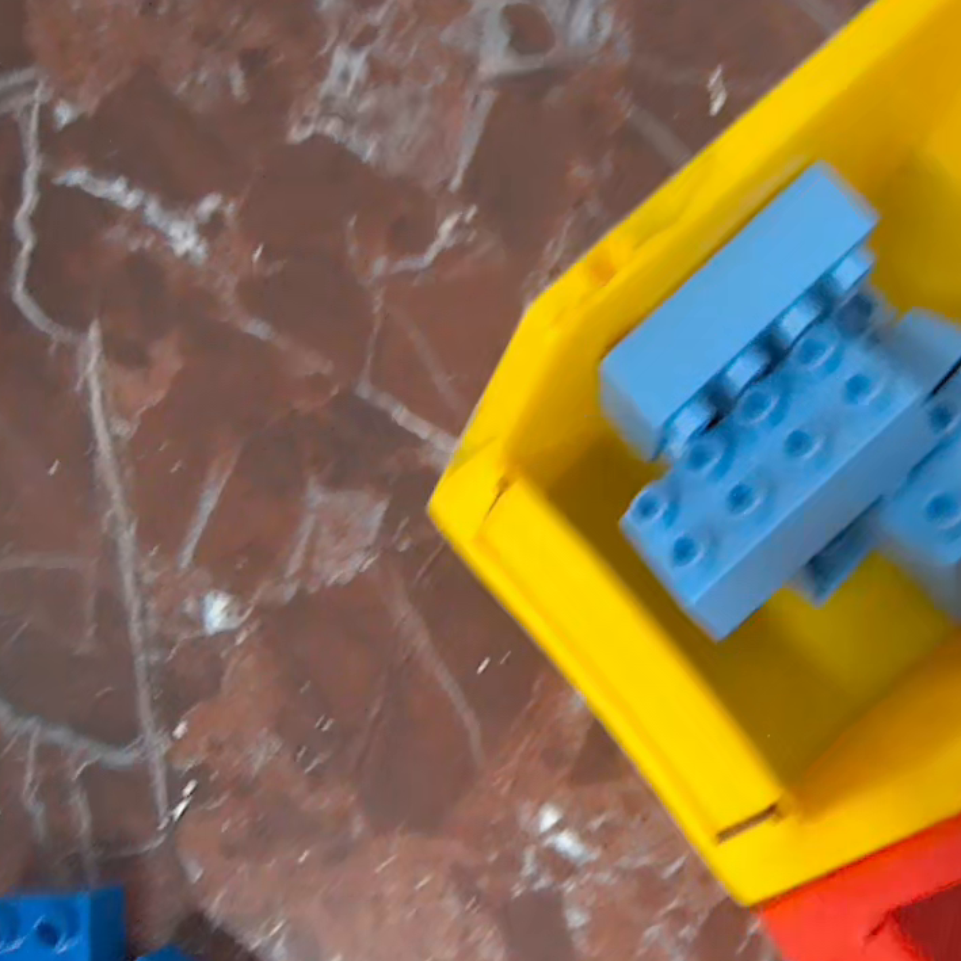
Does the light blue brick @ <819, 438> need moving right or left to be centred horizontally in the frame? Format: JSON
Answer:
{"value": "left"}
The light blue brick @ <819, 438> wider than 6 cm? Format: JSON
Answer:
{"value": false}
